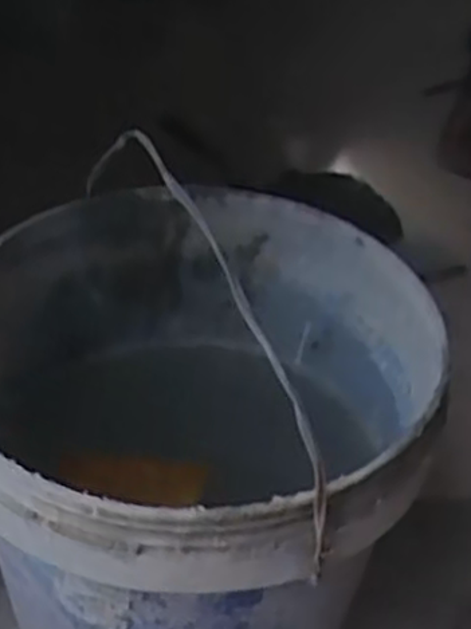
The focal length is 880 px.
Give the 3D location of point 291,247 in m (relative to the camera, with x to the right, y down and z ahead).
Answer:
(0.040, -0.047, 0.647)

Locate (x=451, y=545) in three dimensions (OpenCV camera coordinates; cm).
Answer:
(20.3, 21.7, 82.1)

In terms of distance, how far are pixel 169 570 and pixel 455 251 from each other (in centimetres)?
88.5

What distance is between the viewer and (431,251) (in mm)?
1208

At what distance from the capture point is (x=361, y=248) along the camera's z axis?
2.022 ft

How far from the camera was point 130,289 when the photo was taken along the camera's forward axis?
0.678 m

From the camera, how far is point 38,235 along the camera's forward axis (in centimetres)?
59.8

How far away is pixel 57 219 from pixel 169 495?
0.663 feet

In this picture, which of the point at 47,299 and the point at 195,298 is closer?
the point at 47,299

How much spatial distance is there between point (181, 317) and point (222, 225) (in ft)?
0.286

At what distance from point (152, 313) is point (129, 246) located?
2.38 inches

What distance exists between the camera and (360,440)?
0.638m

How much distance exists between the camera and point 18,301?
0.599 meters

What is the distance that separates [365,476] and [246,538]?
67 millimetres

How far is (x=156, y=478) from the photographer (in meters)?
0.577

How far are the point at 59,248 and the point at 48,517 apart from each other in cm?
24.9

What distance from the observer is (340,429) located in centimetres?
65.6

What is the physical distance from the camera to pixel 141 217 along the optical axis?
64.9cm

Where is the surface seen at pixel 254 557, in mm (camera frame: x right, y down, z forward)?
(9, 120, 427)
